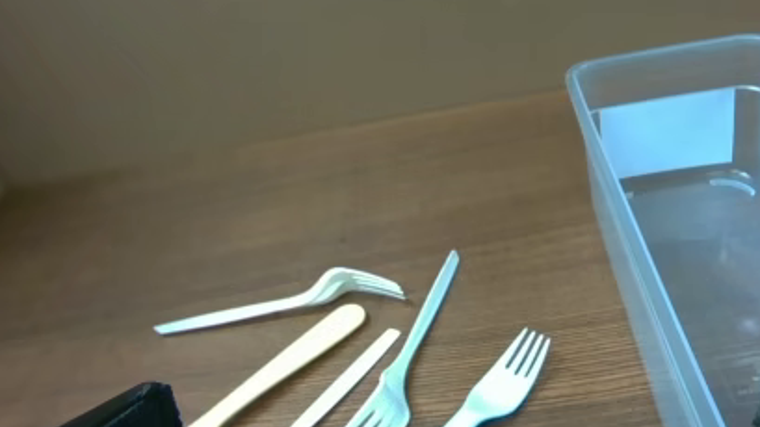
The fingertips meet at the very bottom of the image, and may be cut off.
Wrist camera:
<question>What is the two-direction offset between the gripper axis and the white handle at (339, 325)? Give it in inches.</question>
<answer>3.1 in left; 6.1 in down.</answer>
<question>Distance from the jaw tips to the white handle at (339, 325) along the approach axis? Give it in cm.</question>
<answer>About 22.2 cm.</answer>
